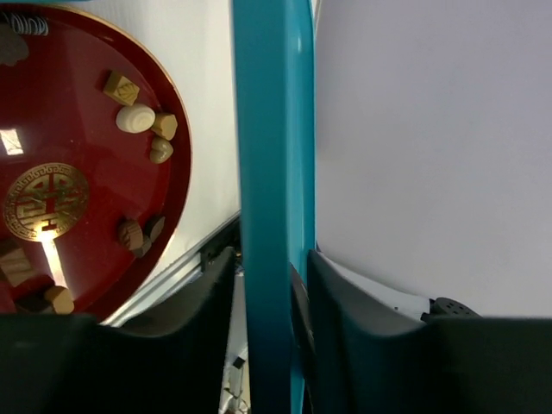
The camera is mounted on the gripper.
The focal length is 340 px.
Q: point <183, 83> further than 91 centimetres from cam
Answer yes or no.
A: No
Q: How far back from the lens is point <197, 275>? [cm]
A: 55.0 centimetres
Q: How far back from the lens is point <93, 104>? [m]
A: 0.283 metres
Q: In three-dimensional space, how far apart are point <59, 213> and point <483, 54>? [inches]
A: 25.9 inches
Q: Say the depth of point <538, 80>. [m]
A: 0.544 metres
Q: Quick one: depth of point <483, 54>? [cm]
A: 56.3 centimetres
